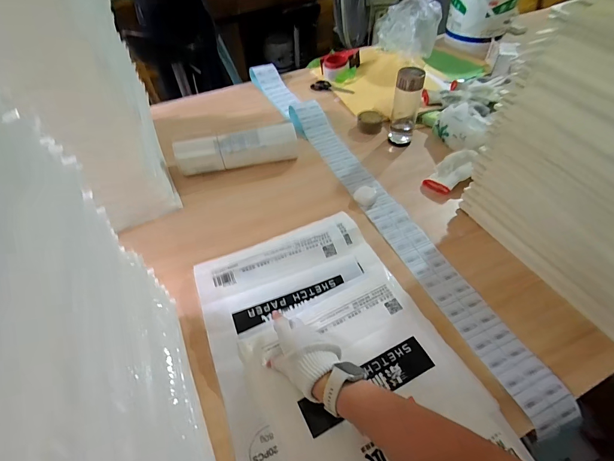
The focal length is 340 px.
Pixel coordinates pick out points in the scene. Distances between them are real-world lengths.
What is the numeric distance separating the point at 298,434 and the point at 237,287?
254 millimetres

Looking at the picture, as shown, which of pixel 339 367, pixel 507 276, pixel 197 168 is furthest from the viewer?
pixel 197 168

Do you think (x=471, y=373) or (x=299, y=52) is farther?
(x=299, y=52)

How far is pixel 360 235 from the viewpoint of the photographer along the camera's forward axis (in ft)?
2.199

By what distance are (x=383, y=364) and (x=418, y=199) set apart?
40.4cm

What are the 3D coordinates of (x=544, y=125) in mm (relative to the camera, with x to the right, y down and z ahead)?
(360, -159, 508)

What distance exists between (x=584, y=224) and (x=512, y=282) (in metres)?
0.160

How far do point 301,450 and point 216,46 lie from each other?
2.203 meters

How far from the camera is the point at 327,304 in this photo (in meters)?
0.583

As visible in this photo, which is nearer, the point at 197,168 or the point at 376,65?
the point at 197,168

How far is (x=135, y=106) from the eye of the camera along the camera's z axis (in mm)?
627

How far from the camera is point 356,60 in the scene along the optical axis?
115.4 cm

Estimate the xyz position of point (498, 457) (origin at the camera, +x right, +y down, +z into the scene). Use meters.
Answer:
(0.172, 0.205, 0.302)

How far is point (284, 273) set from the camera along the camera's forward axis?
0.619 m

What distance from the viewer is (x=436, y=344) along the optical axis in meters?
0.528

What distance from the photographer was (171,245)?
0.914 meters

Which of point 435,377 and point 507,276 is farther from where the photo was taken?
point 507,276

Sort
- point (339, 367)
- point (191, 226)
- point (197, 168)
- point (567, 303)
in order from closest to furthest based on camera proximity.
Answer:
1. point (339, 367)
2. point (567, 303)
3. point (197, 168)
4. point (191, 226)

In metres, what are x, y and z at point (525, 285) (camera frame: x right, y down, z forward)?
(0.393, 0.099, 0.602)

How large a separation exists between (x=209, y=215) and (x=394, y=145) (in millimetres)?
549

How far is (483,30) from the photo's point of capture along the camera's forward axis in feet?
3.898

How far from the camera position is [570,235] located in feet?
1.753

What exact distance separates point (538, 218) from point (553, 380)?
0.258m
